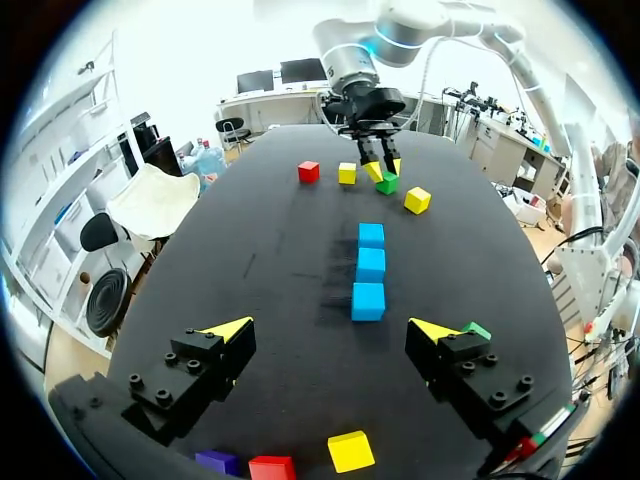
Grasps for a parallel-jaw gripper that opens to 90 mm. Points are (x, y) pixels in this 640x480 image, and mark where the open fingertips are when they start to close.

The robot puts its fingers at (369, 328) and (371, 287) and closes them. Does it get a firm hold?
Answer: Yes

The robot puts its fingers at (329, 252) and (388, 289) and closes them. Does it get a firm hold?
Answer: No

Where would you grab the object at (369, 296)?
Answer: [[340, 307], [390, 305]]

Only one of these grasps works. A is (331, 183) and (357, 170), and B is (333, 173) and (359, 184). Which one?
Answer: A

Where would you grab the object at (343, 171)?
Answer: [[330, 182], [360, 171]]

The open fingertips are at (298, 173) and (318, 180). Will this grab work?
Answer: Yes

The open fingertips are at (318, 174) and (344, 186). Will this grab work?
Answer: No

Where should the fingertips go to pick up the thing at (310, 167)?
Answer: [[294, 177], [324, 174]]

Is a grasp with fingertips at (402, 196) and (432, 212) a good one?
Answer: Yes

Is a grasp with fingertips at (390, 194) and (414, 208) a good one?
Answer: No

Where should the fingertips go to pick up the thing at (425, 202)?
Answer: [[403, 198], [429, 211]]

